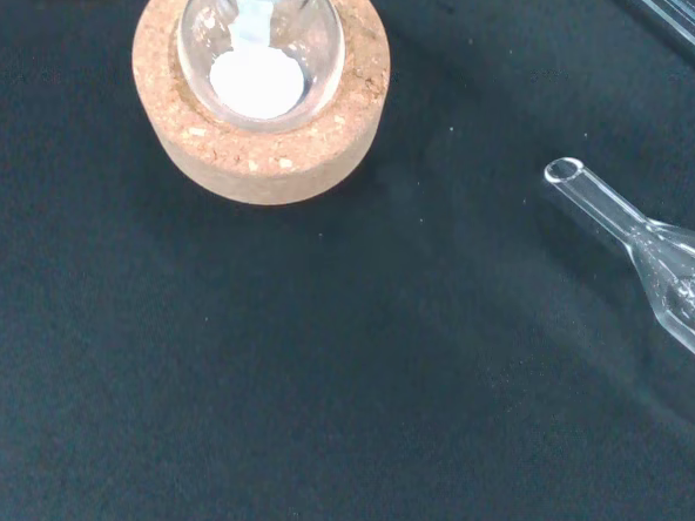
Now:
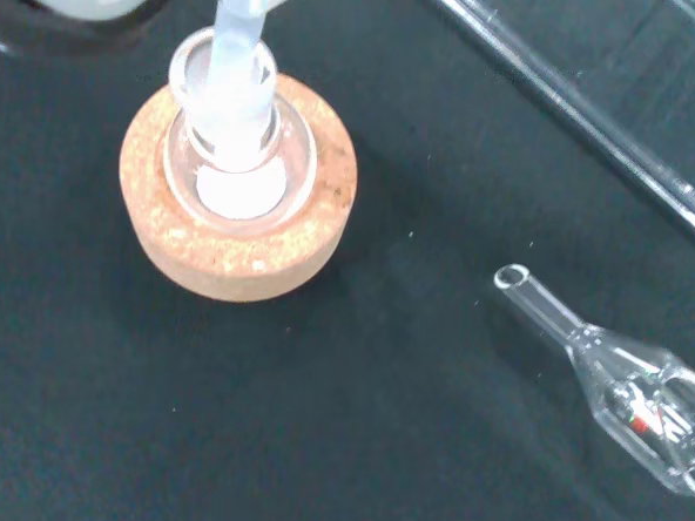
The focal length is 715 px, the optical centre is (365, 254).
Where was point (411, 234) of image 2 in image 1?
[452, 127]
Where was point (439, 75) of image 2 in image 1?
out of view
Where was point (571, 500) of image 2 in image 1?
[629, 405]
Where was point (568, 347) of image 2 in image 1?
[628, 245]
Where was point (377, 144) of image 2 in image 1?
[412, 30]
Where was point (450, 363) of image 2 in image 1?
[496, 265]
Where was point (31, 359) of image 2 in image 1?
[56, 269]
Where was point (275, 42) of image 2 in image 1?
out of view
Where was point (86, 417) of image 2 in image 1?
[116, 327]
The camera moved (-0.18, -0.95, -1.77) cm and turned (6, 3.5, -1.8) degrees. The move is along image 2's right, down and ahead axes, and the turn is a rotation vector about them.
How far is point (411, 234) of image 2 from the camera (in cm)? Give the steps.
Match in image 1: (452, 127)
Lens distortion: small
With the camera's turn undone = (452, 127) rotated by (-6, -3.5, 1.8) degrees = (410, 206)
Shift in y = 206 - 234 = -28 px
Pixels from centre = 206 - 254 = -48 px
Depth = (focal length × move down - pixels from centre × move ahead) / shift = (715 × (-0.95) - (-48) × (-1.77)) / (-28) = (-679.25 - 84.96) / (-28) = -764.21 / (-28) = 27.3 cm
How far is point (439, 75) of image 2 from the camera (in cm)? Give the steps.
Match in image 1: out of view, so can't triangulate
Depth ≈ 30.6 cm
